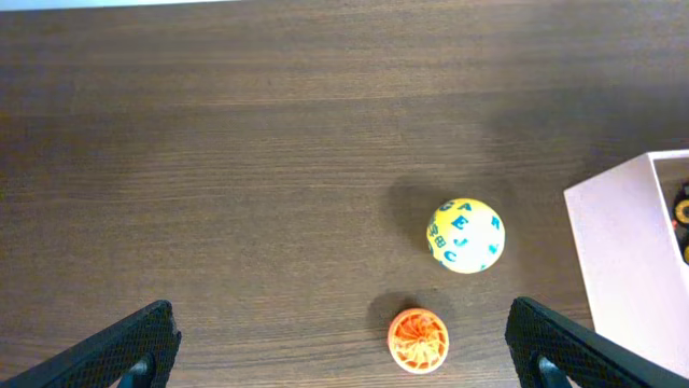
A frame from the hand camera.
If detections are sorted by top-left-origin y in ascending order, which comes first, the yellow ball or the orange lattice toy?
The yellow ball
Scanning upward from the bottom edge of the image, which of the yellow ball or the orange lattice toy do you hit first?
The orange lattice toy
